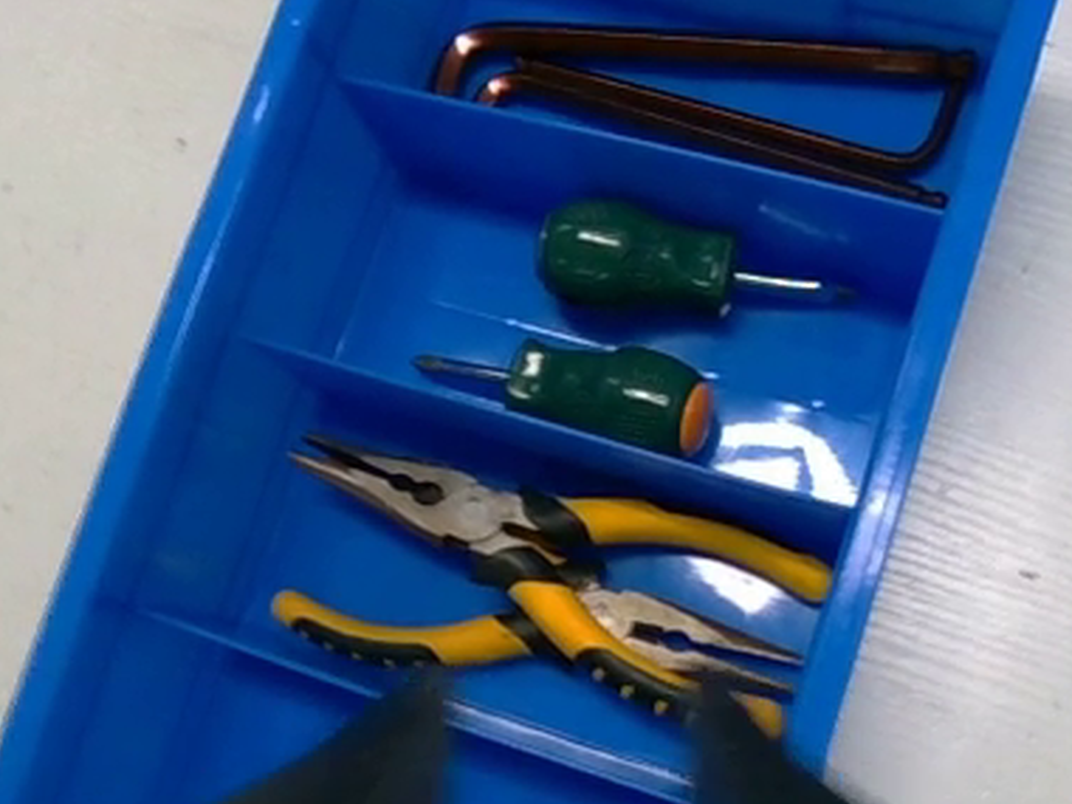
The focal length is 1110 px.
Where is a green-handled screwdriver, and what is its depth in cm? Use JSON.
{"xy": [633, 393], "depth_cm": 31.6}
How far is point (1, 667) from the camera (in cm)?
37.6
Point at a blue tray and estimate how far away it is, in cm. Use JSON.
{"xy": [365, 235], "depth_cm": 36.2}
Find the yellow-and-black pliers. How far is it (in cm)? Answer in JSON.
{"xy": [520, 540], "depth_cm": 32.4}
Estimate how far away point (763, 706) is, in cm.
30.6
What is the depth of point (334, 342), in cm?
36.6
